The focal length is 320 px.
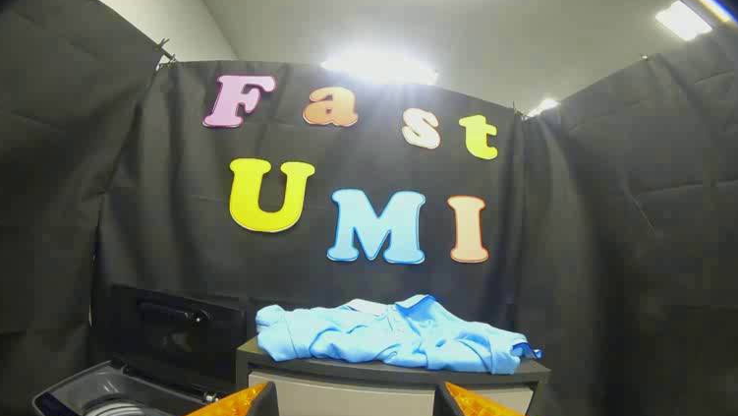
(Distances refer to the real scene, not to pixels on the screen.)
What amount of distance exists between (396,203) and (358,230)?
0.19 metres

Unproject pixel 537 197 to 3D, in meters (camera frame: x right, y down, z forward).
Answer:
(0.705, -0.079, 1.236)

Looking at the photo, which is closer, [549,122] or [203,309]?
[203,309]

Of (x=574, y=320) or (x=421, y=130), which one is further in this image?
(x=421, y=130)

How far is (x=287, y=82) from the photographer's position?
4.342ft

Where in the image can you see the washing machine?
(111, 407)

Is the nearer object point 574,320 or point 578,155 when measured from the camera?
point 574,320

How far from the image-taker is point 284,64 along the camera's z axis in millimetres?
1341

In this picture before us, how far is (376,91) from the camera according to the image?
55.70 inches

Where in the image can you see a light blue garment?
(396, 332)

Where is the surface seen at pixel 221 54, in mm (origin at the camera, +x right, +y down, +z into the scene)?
(-1194, -1545, 2214)

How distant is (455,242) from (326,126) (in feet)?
2.45

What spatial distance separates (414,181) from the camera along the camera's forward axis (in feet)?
4.19

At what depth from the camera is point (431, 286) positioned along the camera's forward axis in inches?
45.06

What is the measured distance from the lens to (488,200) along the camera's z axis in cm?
129.0

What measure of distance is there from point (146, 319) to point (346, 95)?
1.24m

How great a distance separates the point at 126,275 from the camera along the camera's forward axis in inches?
34.63

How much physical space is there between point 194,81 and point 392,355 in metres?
1.46

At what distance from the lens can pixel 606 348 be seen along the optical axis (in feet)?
2.38
